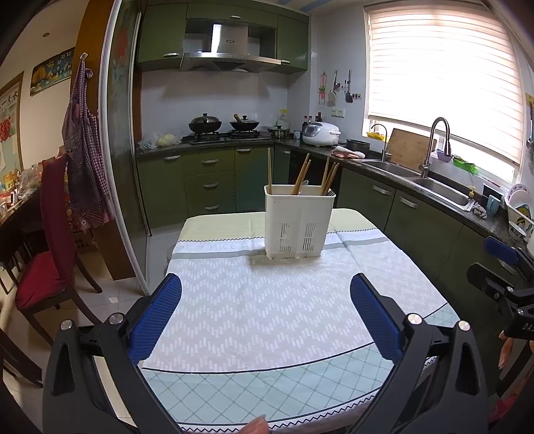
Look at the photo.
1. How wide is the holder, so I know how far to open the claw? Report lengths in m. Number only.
0.139
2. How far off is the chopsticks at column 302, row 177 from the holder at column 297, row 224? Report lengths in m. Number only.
0.103
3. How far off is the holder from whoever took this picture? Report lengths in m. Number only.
0.425
